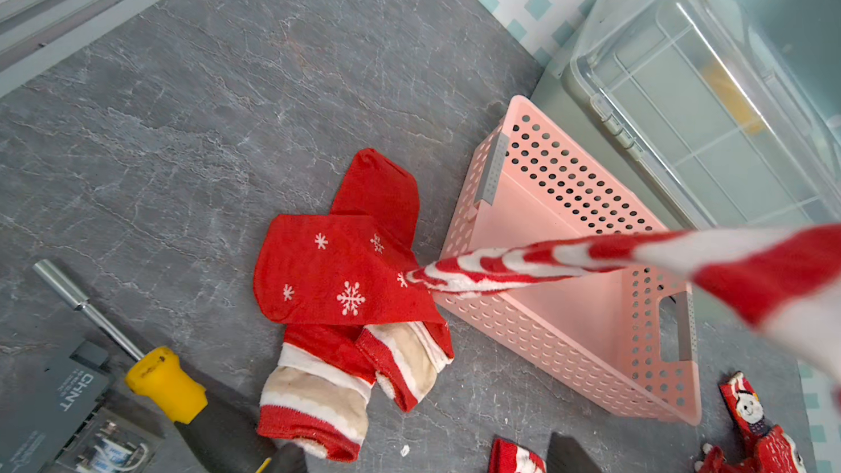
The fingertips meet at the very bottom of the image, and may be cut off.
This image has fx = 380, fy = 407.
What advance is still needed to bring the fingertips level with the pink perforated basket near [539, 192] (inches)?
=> 15.0
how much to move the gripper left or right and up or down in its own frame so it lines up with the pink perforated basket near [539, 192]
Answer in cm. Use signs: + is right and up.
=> (13.9, -6.3)
